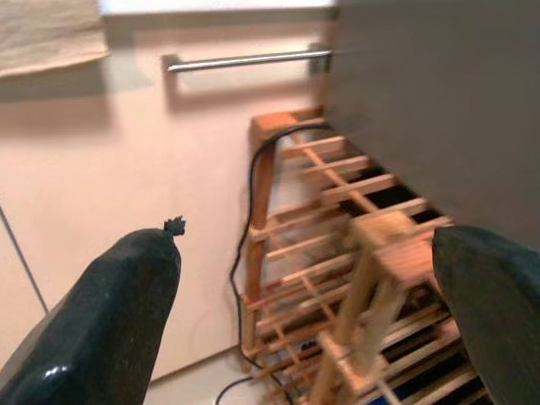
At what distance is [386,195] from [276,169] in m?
0.163

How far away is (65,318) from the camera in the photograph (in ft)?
0.202

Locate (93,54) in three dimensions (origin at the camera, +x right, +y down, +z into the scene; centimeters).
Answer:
(-14.8, -12.5, 33.9)

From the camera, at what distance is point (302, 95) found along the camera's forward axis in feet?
1.639

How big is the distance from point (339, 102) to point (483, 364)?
17.31 inches

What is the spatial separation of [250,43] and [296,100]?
4.06 inches

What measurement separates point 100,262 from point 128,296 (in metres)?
0.011

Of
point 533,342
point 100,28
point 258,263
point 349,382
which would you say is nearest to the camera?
point 533,342

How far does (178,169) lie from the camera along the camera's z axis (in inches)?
19.28

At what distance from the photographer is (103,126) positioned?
1.347 feet

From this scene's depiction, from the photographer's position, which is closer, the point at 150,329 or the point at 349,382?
the point at 150,329

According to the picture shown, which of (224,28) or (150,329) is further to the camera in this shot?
(224,28)

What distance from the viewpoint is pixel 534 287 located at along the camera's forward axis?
0.066 m

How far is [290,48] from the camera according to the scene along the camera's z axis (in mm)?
450

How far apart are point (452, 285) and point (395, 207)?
28.8 centimetres

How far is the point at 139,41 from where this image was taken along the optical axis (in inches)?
14.62

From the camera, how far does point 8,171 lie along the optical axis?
0.397 m

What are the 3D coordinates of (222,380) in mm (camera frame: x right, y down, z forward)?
(-97, 367, 827)

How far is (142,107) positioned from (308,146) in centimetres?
18.5

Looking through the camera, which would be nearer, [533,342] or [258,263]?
[533,342]

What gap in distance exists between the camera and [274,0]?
400 millimetres

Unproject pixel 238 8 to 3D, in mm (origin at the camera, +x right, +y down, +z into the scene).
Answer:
(-31, -190, 393)

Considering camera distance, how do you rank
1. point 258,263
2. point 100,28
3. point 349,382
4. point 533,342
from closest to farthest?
1. point 533,342
2. point 100,28
3. point 349,382
4. point 258,263
